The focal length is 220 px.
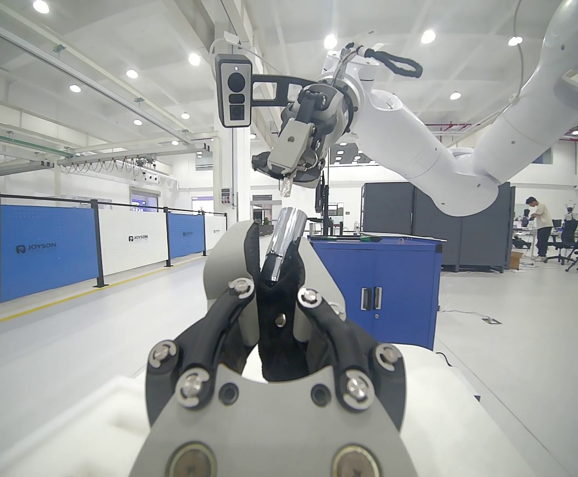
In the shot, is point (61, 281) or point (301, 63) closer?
point (61, 281)

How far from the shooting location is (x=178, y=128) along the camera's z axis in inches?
234.81

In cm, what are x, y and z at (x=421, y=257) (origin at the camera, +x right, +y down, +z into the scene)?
(67.9, 6.9, 99.4)

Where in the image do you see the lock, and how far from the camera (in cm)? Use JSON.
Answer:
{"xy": [280, 246], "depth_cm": 12.3}

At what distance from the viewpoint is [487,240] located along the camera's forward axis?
3436mm

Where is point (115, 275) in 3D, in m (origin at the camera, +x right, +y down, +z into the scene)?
(-2.422, 0.500, 3.172)

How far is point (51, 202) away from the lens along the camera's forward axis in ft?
8.10

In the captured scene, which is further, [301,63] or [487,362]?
[301,63]

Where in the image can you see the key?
(287, 187)

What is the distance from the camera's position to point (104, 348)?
4.839 feet

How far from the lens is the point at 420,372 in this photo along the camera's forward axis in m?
0.41

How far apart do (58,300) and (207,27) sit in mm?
4997

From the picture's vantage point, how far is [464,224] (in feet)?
11.46

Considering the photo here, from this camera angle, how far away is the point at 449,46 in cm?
373.2

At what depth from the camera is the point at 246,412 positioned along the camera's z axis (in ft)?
0.19

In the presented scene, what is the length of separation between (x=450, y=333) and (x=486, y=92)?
20.883 feet

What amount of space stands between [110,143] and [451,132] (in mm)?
9908

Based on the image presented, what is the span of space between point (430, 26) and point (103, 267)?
663.7 centimetres

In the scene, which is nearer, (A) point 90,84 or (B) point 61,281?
(B) point 61,281
